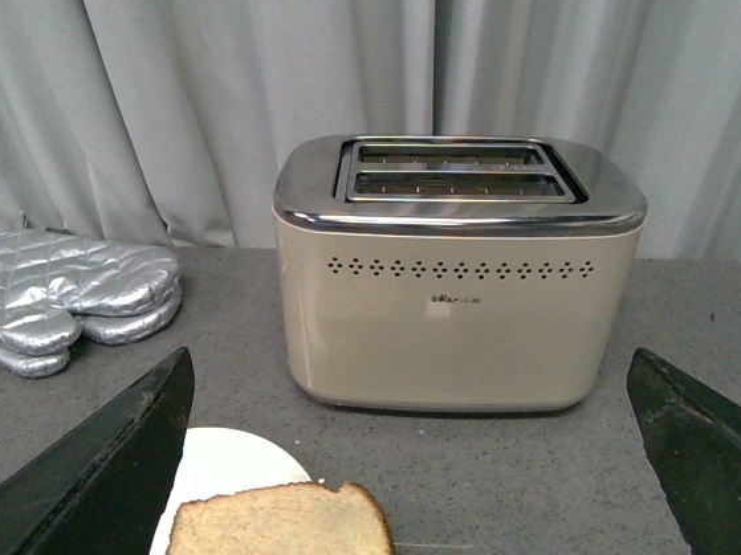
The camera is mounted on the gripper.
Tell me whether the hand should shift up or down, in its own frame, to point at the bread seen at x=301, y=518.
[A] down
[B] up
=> A
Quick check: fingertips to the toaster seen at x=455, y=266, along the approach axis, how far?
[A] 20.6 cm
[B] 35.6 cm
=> A
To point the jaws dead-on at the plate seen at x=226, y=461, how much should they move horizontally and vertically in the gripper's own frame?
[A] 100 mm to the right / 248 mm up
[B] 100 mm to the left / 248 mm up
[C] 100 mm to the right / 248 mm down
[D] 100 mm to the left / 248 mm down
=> D
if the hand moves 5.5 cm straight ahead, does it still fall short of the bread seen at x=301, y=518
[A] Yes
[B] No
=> A
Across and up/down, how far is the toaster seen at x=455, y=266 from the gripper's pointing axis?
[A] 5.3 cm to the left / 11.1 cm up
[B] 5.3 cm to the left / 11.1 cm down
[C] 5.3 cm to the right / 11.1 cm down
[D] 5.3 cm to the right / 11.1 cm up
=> C
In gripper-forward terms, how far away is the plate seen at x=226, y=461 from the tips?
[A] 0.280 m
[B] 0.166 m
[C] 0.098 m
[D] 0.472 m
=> B
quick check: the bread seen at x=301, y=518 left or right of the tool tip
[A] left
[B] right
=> A
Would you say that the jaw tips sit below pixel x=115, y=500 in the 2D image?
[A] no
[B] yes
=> A
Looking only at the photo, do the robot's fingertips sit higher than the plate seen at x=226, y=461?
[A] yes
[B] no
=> A
